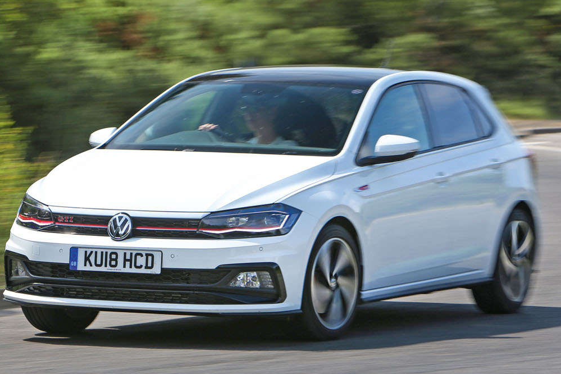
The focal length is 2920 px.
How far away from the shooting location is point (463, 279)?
751 inches

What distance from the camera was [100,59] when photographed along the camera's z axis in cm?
3933

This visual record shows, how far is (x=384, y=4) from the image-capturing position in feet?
230

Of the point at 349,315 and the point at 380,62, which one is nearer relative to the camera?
the point at 349,315

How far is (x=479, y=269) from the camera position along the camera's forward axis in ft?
63.8

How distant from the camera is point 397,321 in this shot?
19.2m

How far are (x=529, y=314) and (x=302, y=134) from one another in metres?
3.70

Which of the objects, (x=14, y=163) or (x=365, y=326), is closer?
(x=365, y=326)

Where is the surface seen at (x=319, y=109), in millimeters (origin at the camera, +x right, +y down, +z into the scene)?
(234, -464, 17440)

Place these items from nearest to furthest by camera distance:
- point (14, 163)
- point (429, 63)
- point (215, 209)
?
1. point (215, 209)
2. point (14, 163)
3. point (429, 63)

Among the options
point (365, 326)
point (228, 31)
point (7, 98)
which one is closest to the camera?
point (365, 326)

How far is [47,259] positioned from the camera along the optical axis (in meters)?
15.6

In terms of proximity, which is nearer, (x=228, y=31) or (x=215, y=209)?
(x=215, y=209)

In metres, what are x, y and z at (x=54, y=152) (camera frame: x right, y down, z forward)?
(-2.76, -0.42, 35.63)

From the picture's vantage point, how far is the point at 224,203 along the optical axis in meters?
15.1

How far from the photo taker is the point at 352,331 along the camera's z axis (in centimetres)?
1764

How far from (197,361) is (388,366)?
3.27 ft

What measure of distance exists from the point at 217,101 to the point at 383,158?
140 cm

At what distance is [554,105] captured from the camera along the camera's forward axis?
76687 mm

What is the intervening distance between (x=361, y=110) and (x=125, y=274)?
8.93 ft

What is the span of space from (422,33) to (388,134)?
181ft

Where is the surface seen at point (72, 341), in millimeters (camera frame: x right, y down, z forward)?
(-1180, 879, 16600)

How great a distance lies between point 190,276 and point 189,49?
31870mm
